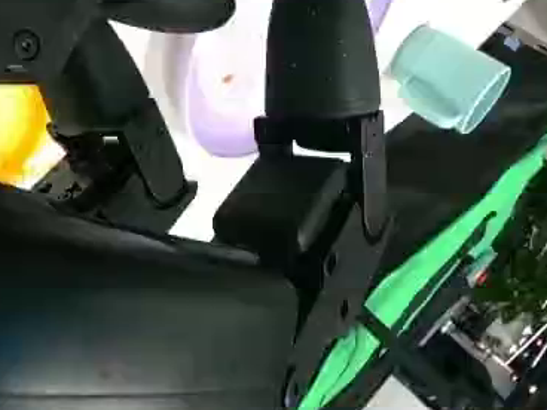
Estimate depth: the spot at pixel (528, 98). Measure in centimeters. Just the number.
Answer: 110.8
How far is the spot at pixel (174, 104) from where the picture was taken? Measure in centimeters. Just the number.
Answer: 32.7
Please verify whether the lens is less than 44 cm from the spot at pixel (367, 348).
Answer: no
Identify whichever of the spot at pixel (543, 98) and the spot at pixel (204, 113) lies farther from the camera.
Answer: spot at pixel (543, 98)
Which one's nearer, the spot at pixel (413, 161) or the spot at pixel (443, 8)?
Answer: spot at pixel (443, 8)
